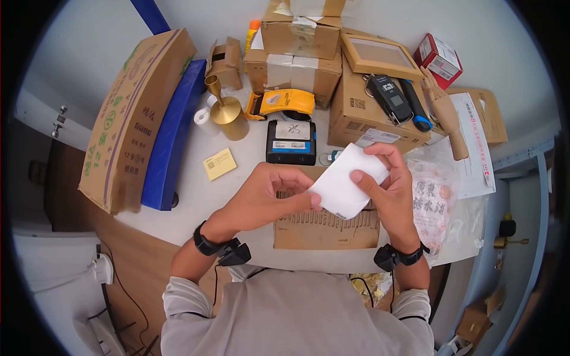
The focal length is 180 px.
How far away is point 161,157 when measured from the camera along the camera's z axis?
0.334m

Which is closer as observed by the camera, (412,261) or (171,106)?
(412,261)

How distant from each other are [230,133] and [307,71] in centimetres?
23.0

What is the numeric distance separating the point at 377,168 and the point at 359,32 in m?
0.379

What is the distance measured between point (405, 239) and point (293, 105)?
13.14 inches

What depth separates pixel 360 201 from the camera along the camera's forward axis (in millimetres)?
231

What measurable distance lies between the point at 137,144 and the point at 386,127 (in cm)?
49.4

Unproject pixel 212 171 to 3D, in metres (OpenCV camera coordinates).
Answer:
(-0.181, -0.014, 0.417)

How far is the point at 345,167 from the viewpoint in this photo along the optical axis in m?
0.230

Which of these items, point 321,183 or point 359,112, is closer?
point 321,183

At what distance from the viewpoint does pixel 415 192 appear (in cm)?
39.2

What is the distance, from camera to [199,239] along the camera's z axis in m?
0.246

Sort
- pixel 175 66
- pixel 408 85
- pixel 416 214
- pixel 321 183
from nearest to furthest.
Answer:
pixel 321 183, pixel 408 85, pixel 175 66, pixel 416 214

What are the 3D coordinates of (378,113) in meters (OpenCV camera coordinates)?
(0.167, -0.115, 0.288)

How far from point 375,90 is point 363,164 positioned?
0.531ft

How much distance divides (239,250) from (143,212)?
356 mm

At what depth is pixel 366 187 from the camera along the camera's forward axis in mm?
221

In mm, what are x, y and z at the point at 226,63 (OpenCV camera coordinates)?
(-144, -273, 359)

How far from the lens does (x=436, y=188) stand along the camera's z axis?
36.9 centimetres

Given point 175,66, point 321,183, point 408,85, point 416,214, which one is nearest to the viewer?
point 321,183

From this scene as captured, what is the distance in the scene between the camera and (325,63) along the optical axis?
1.037ft

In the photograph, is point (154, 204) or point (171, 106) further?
point (171, 106)

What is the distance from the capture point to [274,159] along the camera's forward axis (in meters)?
0.394
